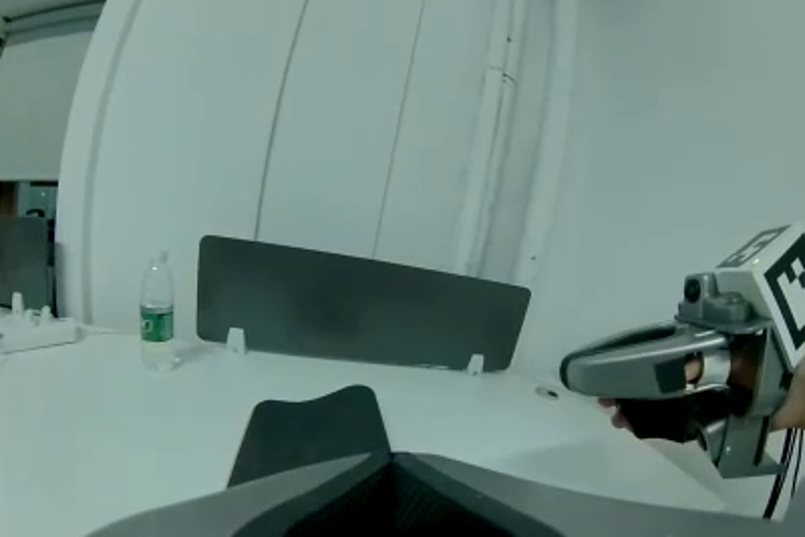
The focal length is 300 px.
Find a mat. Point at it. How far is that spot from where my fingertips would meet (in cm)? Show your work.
Where the fingertips would meet: pixel (407, 451), depth ≈ 11.0 cm
Mat: pixel (308, 425), depth ≈ 44.7 cm
Ahead = object depth − fingertip depth = 44.7 − 11.0 = 33.7 cm
Right of the fingertips ≈ -12.8 cm
Down from the fingertips ≈ 12.2 cm
Distance = √(ahead² + right² + down²) = √(33.7² + (-12.8)² + 12.2²) = 38.1 cm
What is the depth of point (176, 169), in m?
0.60
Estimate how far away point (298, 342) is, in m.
0.67
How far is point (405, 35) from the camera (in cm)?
62.5
